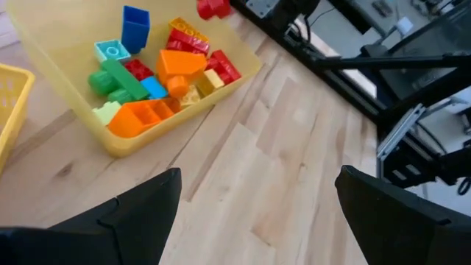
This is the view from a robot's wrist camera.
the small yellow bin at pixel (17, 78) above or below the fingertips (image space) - Above
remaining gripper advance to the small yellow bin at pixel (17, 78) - 11.9 cm
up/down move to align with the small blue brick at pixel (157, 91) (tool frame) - Up: 0.5 cm
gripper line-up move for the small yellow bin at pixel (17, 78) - Left: 20.8 cm, then up: 3.1 cm
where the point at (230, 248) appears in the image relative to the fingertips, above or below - Below
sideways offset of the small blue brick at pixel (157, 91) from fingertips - Left: 11.0 cm
